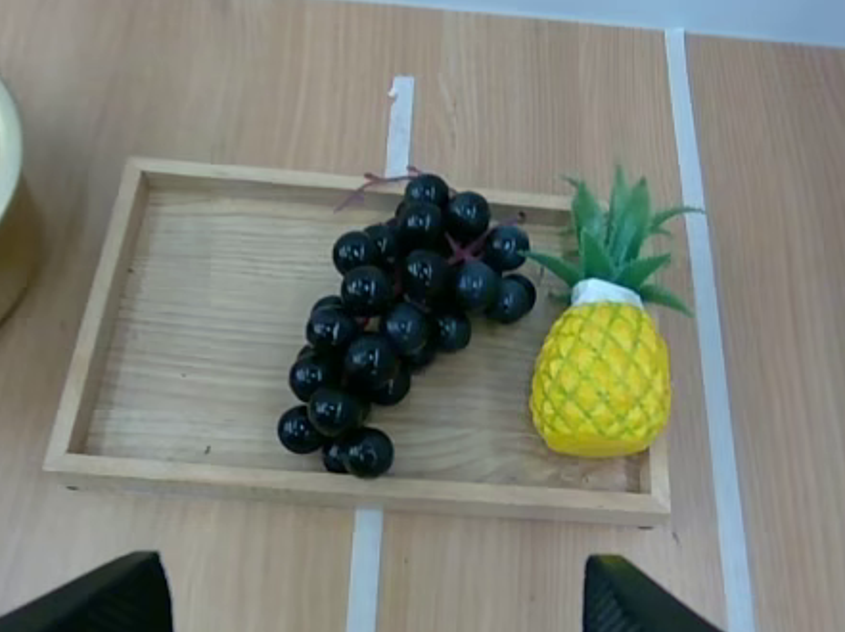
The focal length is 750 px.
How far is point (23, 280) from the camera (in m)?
0.345
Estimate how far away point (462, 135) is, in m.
0.412
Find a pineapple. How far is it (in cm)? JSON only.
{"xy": [602, 393], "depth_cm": 28.8}
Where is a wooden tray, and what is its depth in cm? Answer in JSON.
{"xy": [215, 265], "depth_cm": 35.8}
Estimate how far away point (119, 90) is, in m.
0.404
